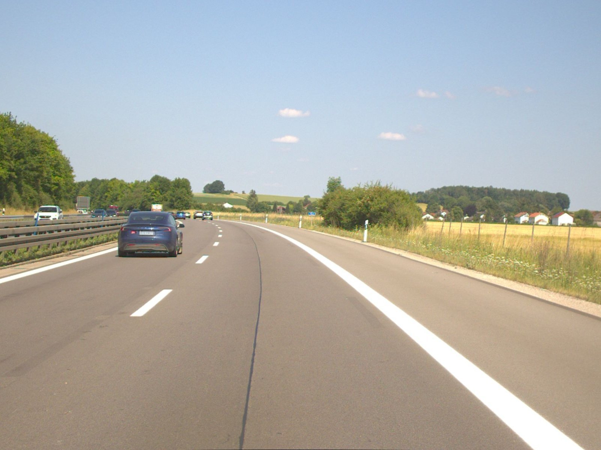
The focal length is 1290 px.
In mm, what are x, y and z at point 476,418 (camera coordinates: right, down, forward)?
(1267, 1384, 9256)

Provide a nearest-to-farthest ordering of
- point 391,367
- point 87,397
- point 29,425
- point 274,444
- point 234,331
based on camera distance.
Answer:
point 274,444 < point 29,425 < point 87,397 < point 391,367 < point 234,331

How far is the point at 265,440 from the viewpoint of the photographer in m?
8.33

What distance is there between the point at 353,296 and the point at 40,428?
1326cm

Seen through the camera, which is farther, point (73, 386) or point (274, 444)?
point (73, 386)

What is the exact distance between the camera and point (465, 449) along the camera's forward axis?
26.7 feet

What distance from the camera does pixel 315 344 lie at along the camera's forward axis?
1433 centimetres

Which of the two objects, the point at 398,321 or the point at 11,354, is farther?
the point at 398,321

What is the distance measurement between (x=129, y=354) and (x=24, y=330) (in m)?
2.98

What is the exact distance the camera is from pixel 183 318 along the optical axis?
1760 centimetres

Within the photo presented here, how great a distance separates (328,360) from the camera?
12.8 m

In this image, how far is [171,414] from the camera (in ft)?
31.1

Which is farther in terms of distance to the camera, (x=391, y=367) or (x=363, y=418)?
(x=391, y=367)

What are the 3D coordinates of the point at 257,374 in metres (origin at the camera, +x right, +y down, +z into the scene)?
(-0.40, 1.35, 11.76)

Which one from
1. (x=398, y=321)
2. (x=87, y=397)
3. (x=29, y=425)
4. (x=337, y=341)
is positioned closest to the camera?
(x=29, y=425)

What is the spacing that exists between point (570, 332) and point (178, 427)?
8147mm

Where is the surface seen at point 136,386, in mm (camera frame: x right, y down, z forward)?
(-1390, 1366, 10933)

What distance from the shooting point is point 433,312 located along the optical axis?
1869cm

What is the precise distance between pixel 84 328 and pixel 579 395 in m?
7.40

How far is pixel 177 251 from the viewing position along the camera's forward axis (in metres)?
38.1

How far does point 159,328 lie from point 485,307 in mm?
5754

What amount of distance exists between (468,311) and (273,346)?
5.49 m

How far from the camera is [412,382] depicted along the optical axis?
11252 mm
